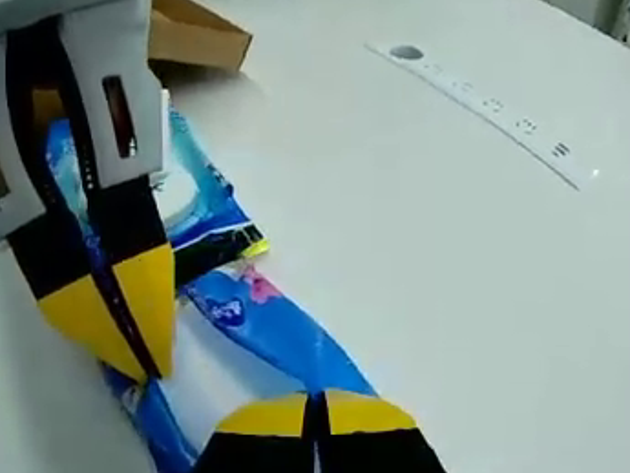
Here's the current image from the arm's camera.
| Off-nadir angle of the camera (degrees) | 37 degrees |
